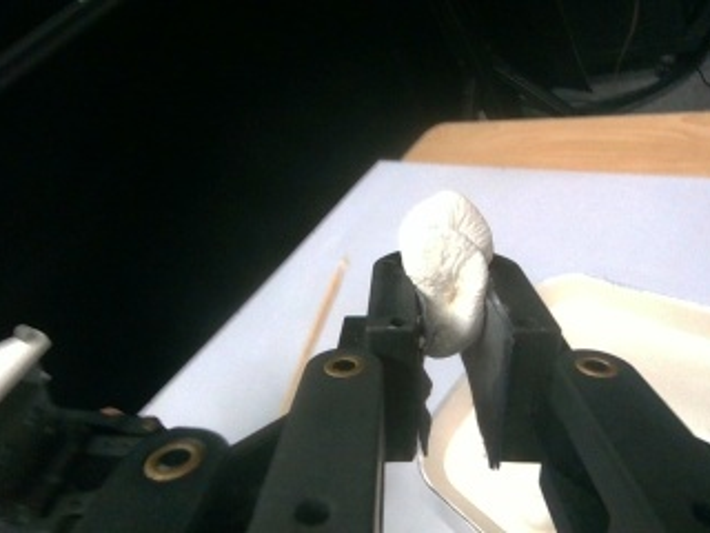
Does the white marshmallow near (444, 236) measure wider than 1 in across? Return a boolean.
False
